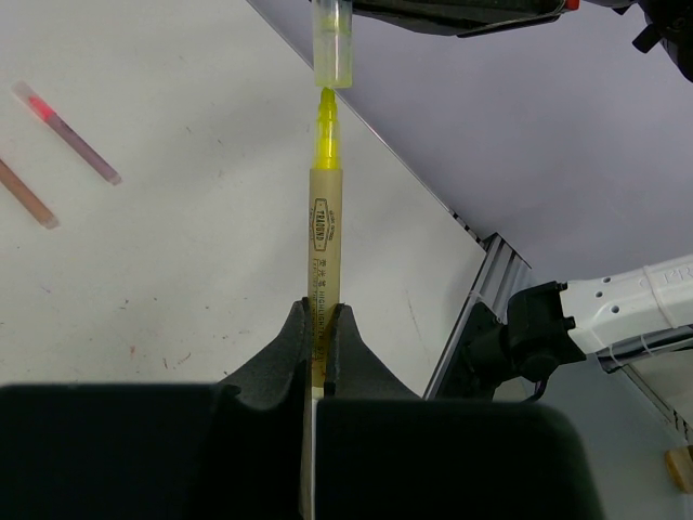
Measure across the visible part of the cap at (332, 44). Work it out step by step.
Actual size ~ 1.2 cm
Edges: (313, 44), (351, 44)
Apparent size = 351 - 313 = 38 px
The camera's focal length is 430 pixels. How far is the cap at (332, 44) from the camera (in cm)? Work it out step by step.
Depth = focal length * actual size / apparent size = 430 * 1.2 / 38 = 13.6 cm
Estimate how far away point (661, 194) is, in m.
0.596
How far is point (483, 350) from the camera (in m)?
0.512
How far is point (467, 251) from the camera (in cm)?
68.0
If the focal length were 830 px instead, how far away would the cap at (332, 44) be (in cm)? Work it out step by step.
Depth = focal length * actual size / apparent size = 830 * 1.2 / 38 = 26.2 cm
